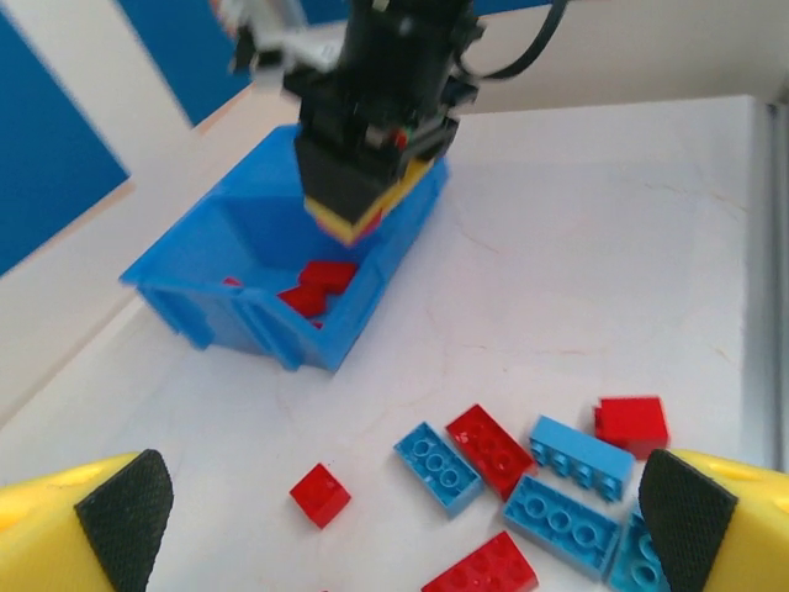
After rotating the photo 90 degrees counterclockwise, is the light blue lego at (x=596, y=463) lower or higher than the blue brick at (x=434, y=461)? Higher.
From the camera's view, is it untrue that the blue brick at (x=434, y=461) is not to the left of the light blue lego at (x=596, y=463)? Yes.
